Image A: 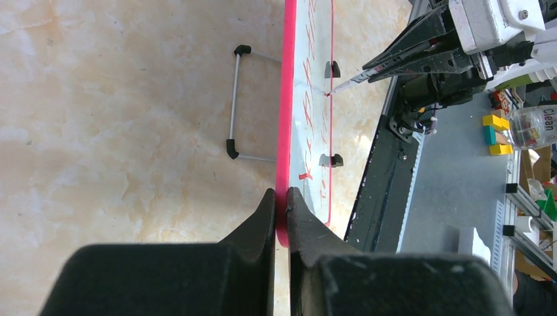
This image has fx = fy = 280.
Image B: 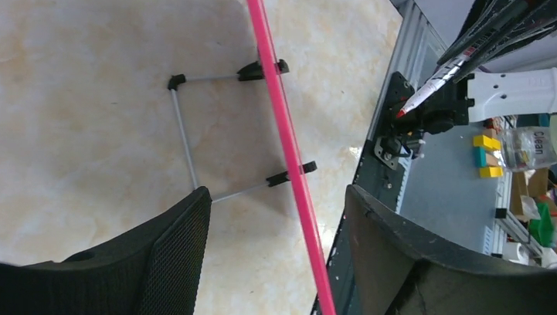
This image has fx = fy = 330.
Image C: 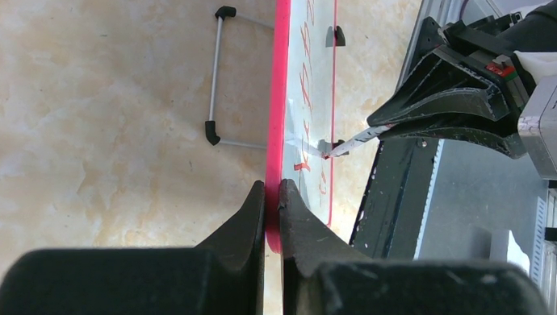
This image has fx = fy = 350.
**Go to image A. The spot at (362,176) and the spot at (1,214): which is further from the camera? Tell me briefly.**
the spot at (362,176)

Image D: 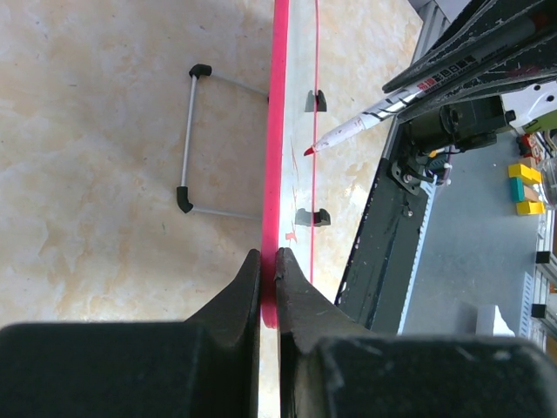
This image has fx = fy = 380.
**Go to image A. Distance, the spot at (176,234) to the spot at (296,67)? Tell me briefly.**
About 9.4 inches, straight-line.

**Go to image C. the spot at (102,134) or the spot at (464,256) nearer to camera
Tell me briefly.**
Going with the spot at (102,134).

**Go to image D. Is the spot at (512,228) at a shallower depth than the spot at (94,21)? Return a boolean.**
False

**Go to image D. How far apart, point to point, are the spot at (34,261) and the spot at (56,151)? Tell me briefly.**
About 3.5 inches, straight-line.

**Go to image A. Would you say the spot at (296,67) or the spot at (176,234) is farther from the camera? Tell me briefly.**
The spot at (176,234) is farther.

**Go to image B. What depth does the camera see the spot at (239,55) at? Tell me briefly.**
17.8 inches.

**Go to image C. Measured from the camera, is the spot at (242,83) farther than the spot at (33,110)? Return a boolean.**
True

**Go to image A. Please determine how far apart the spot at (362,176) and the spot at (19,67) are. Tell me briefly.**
I'd say 18.1 inches.

